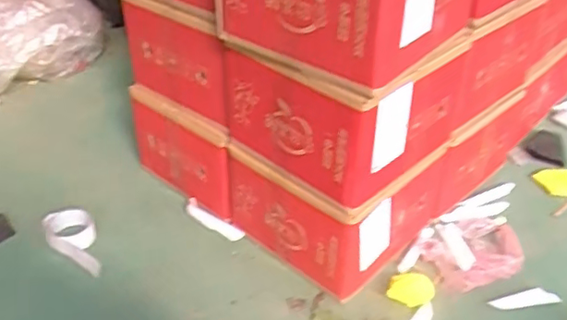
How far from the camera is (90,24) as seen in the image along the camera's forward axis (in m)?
1.65

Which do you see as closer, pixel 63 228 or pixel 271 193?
pixel 271 193

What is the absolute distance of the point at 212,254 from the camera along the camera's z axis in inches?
46.26

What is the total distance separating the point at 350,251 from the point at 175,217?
0.46 m

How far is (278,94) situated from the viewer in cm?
91.5

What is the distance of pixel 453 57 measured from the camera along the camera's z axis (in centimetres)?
96.1

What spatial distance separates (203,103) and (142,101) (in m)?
0.18

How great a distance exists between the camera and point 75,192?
4.734 ft

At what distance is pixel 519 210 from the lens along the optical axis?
126.7 centimetres

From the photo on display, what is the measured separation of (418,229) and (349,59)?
488 mm

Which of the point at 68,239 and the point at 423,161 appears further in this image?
the point at 68,239

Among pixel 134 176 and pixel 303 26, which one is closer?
pixel 303 26

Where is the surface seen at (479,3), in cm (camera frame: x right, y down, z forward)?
(31.2, -24.9, 95.2)

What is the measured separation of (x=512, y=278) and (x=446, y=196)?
19.7cm

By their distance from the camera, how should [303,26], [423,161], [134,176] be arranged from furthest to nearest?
[134,176], [423,161], [303,26]

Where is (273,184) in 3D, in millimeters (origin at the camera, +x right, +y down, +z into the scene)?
(-17, 42, 1030)

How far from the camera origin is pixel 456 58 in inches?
38.39

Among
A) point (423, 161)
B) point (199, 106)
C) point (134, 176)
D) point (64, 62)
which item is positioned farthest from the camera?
point (64, 62)

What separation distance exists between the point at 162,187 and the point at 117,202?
0.502 feet

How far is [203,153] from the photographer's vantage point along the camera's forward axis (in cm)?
114.7

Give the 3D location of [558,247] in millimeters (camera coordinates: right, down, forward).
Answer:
(548, 174, 1193)

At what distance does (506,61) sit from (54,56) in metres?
1.17

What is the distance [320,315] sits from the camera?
1044 millimetres
